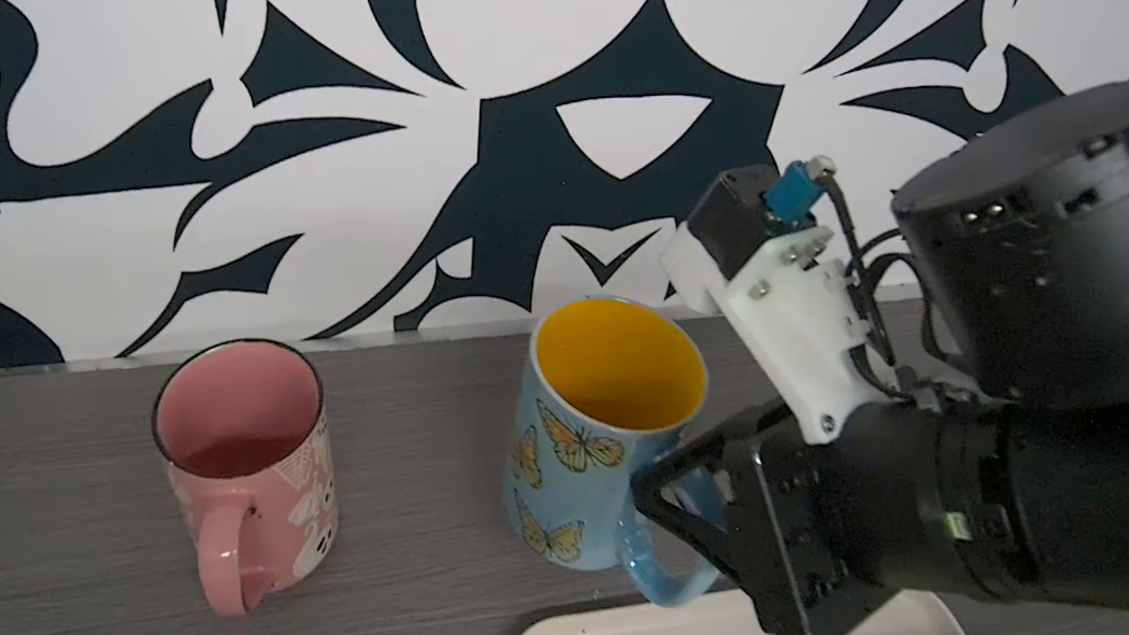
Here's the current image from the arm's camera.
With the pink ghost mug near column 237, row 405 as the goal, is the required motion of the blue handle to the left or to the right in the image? left
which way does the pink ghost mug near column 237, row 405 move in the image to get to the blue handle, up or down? down
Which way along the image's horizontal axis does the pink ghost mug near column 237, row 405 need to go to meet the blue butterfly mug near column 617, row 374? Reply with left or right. right
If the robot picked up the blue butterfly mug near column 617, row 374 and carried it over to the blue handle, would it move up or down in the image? down
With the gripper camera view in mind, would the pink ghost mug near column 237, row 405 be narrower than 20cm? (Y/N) Y.
